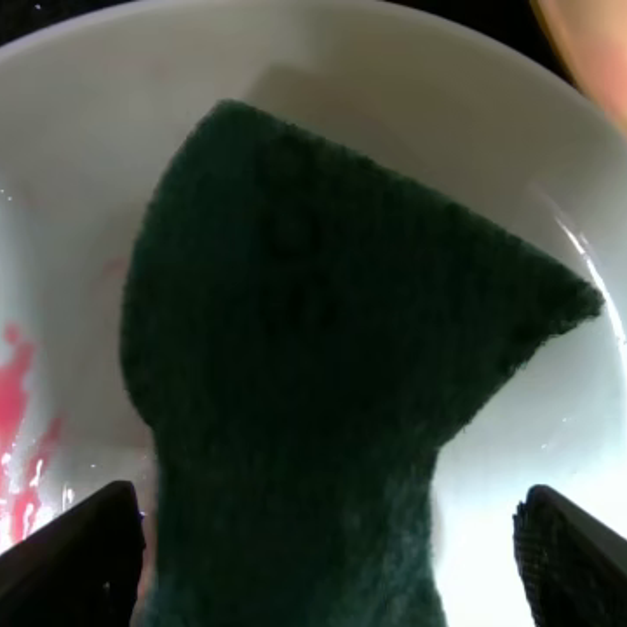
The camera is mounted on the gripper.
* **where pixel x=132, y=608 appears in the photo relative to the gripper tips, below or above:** below
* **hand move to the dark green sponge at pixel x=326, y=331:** right 0 cm, up 3 cm, forward 0 cm
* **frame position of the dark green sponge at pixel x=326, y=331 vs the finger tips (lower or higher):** higher
